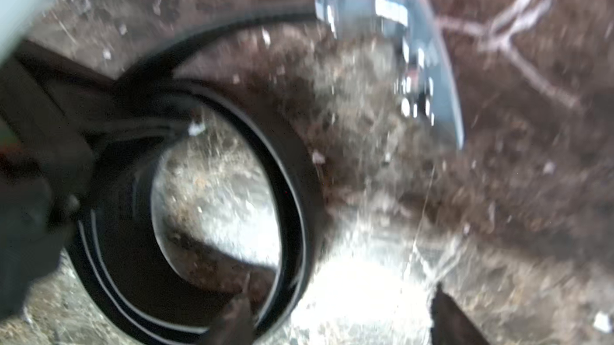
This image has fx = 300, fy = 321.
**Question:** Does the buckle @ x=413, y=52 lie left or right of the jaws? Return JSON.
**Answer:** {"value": "right"}

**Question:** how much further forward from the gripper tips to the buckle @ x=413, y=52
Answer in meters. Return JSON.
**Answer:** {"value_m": 0.088}

